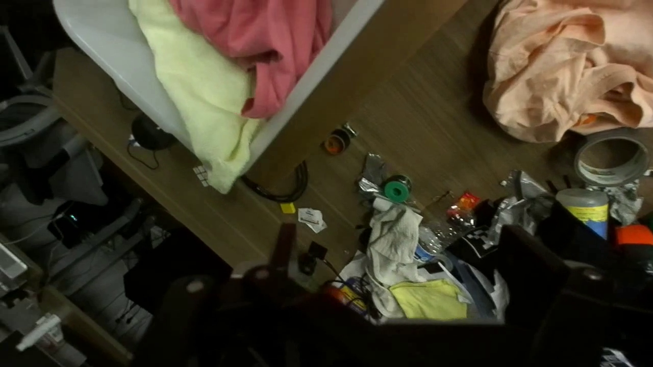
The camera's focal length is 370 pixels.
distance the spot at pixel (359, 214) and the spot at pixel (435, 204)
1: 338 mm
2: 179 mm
2: 179 mm
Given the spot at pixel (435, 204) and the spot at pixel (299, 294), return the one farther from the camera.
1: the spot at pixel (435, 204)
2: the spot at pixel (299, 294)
1: the spot at pixel (435, 204)
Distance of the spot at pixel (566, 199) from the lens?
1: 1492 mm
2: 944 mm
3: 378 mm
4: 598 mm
4: 598 mm
